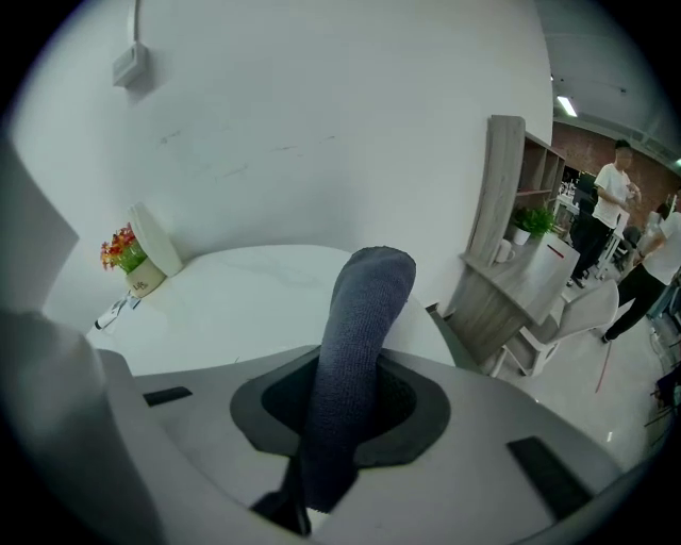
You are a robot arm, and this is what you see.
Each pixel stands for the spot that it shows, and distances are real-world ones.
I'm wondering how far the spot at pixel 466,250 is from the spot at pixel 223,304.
approximately 90.3 cm
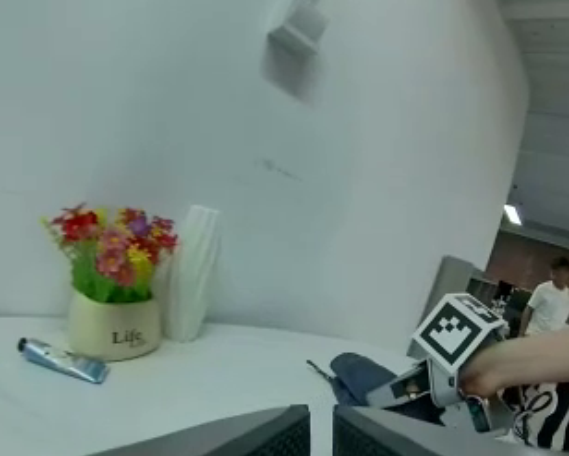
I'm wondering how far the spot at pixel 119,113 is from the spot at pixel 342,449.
approximately 46.4 cm
